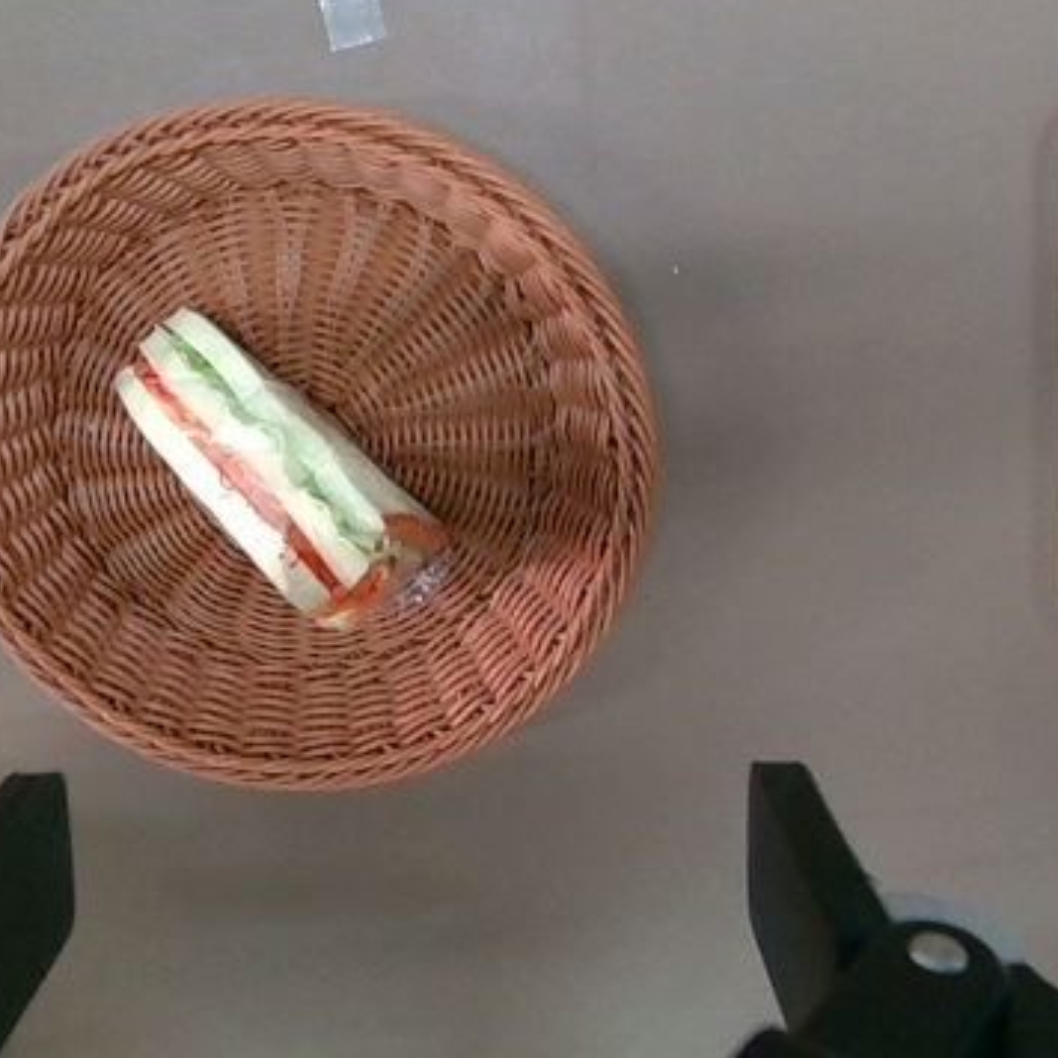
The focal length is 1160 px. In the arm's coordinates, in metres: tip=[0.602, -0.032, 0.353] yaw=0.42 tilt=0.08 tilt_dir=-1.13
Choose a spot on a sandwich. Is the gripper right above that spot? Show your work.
Sandwich: pixel (277, 468)
Spot straight below the gripper: (452, 292)
Gap right in the picture ≈ -0.064 m
Gap up in the picture ≈ -0.051 m
Picture right, in the arm's axes = (cos(yaw), sin(yaw)) = (cos(0.42), sin(0.42)) = (0.913, 0.408)
Picture up, in the arm's axes = (-sin(yaw), cos(yaw)) = (-0.408, 0.913)
Move = gap right · picture right + gap up · picture up = -0.064 · (0.913, 0.408) + (-0.051) · (-0.408, 0.913) = (-0.038, -0.073) m
New position = tip + move = (0.602, -0.032) + (-0.038, -0.073) = (0.564, -0.105) m
Distance to move = √((-0.038)² + (-0.073)²) = 0.082 m
Lined up (within 0.02 m)? 0.082 ≥ 0.02, so no
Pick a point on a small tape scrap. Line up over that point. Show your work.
Small tape scrap: pixel (355, 1)
Spot straight below the gripper: (452, 292)
Gap right in the picture ≈ -0.039 m
Gap up in the picture ≈ 0.120 m
Picture right, in the arm's axes = (cos(yaw), sin(yaw)) = (cos(0.42), sin(0.42)) = (0.913, 0.408)
Picture up, in the arm's axes = (-sin(yaw), cos(yaw)) = (-0.408, 0.913)
Move = gap right · picture right + gap up · picture up = -0.039 · (0.913, 0.408) + 0.120 · (-0.408, 0.913) = (-0.085, 0.094) m
New position = tip + move = (0.602, -0.032) + (-0.085, 0.094) = (0.517, 0.062) m
Distance to move = √((-0.085)² + 0.094²) = 0.127 m
Lined up to begin with (within 0.02 m)? 0.127 ≥ 0.02, so no
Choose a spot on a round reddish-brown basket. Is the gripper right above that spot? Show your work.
Round reddish-brown basket: pixel (509, 643)
Spot straight below the gripper: (452, 292)
Gap right in the picture ≈ 0.022 m
Gap up in the picture ≈ -0.151 m
Picture right, in the arm's axes = (cos(yaw), sin(yaw)) = (cos(0.42), sin(0.42)) = (0.913, 0.408)
Picture up, in the arm's axes = (-sin(yaw), cos(yaw)) = (-0.408, 0.913)
Move = gap right · picture right + gap up · picture up = 0.022 · (0.913, 0.408) + (-0.151) · (-0.408, 0.913) = (0.082, -0.129) m
New position = tip + move = (0.602, -0.032) + (0.082, -0.129) = (0.684, -0.161) m
Distance to move = √(0.082² + (-0.129)²) = 0.153 m
Lined up (within 0.02 m)? 0.153 ≥ 0.02, so no
